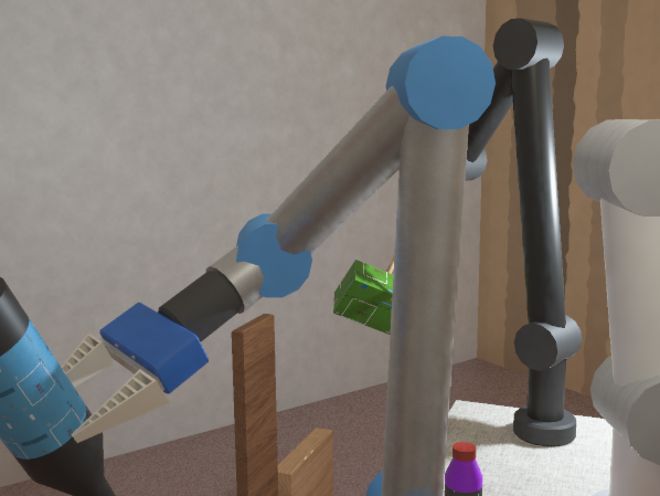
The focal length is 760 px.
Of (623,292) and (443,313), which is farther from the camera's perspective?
(623,292)

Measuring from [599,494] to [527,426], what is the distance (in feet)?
0.80

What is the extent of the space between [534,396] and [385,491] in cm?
58.5

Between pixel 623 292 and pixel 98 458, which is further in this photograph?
pixel 623 292

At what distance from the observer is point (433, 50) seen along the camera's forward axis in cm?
65.7

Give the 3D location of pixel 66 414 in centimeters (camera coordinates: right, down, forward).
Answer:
(-23.6, 14.9, 68.4)

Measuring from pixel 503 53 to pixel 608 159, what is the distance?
0.42 metres

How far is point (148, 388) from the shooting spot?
69.9cm

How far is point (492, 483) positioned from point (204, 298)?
23.40 inches

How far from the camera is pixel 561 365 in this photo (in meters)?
1.25

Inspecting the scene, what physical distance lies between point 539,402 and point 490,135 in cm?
46.6

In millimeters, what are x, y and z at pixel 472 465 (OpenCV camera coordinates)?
(181, 275, 963)

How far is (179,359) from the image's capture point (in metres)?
0.72

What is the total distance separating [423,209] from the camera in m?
0.70

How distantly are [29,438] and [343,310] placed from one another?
871mm

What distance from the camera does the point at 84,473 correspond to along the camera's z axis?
712 mm

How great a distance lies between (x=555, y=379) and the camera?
125.5cm

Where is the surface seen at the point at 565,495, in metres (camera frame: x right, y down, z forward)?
(0.339, 0.356, 1.095)

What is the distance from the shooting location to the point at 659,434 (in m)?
0.90

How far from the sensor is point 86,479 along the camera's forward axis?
721mm

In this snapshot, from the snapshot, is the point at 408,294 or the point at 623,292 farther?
the point at 623,292
